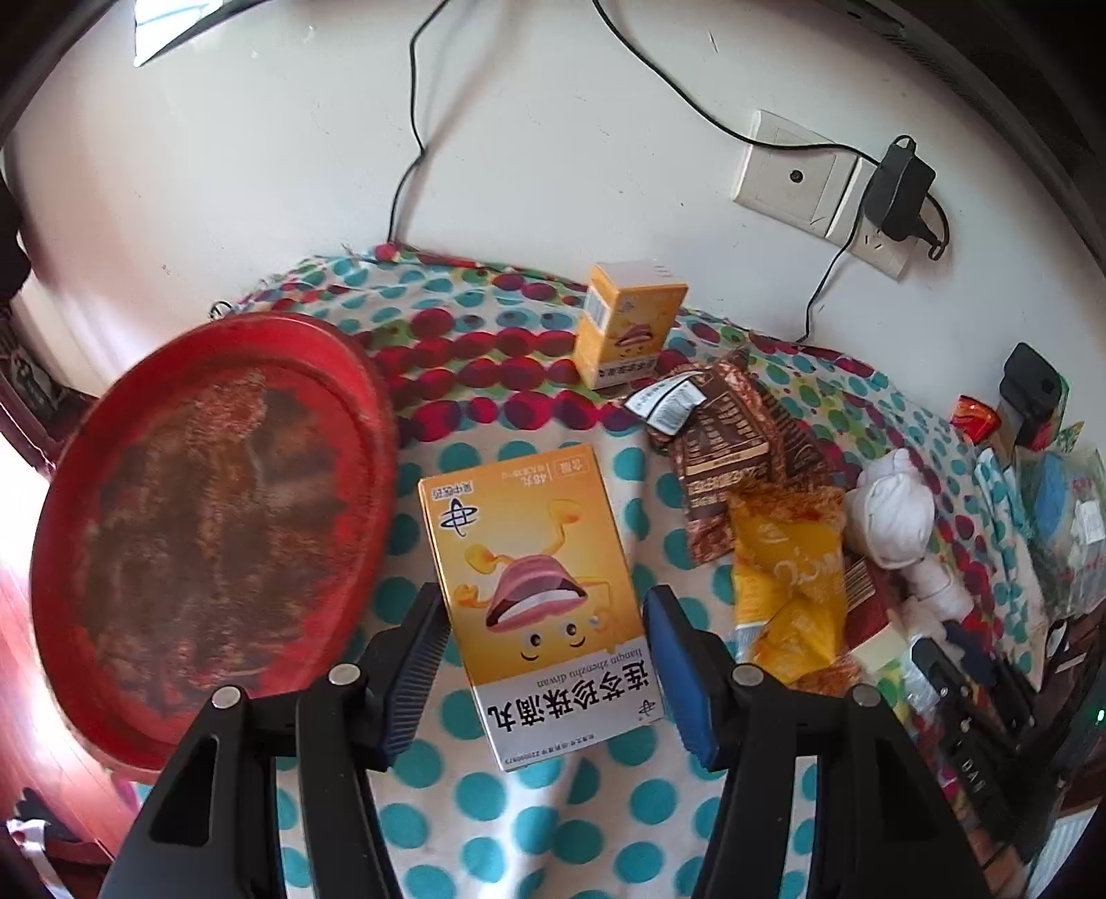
(1) For someone behind the camera facing the same way, is the worn red round tray at (216, 513) on their left-hand side?
Solution: Yes
(2) Suppose someone pokes the worn red round tray at (216, 513) so it slides right in the picture; does it go away from the centre or toward the centre of the frame?
Solution: Toward the centre
